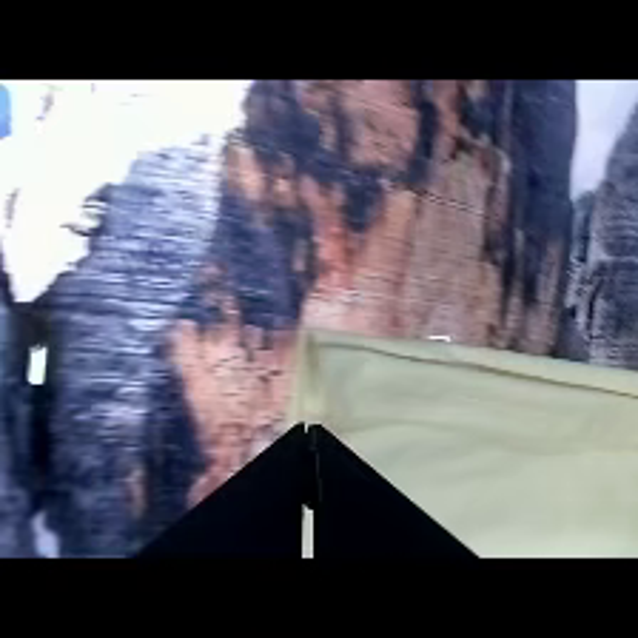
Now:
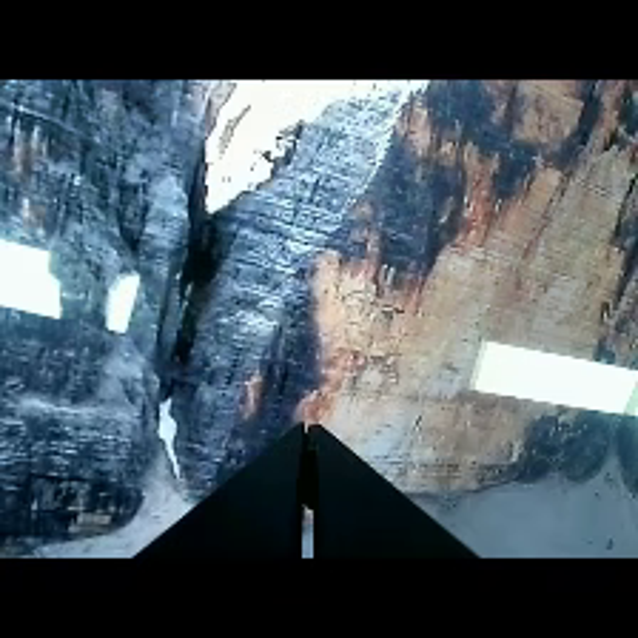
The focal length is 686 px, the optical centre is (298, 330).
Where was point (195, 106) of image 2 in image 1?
out of view
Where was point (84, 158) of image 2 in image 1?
out of view
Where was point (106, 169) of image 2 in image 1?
out of view
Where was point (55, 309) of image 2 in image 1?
out of view
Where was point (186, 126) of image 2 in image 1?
out of view
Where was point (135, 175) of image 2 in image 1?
out of view
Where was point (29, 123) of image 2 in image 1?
out of view
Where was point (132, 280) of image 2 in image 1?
out of view
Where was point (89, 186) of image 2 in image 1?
out of view
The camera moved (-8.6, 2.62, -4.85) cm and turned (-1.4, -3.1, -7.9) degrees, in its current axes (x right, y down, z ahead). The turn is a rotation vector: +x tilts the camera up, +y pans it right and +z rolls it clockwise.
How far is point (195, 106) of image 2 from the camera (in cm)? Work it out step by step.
In image 1: out of view, so can't triangulate
Depth ≈ 18.7 cm
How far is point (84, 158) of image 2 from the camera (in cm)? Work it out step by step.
In image 1: out of view, so can't triangulate
Depth ≈ 17.3 cm
